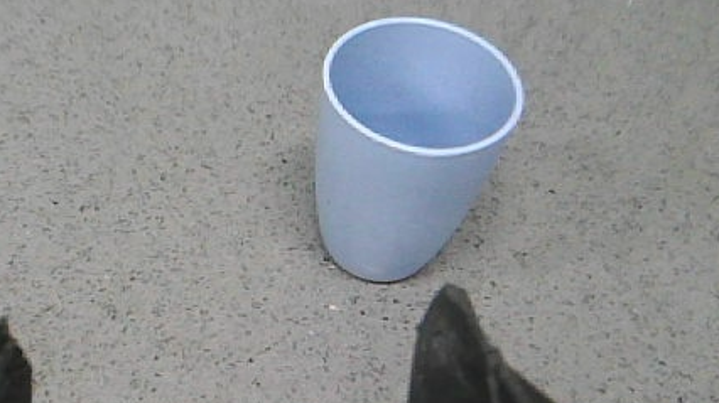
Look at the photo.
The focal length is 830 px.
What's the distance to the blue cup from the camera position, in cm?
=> 37.6 centimetres
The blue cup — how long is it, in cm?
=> 11.5 centimetres
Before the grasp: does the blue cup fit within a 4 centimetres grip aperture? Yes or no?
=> no
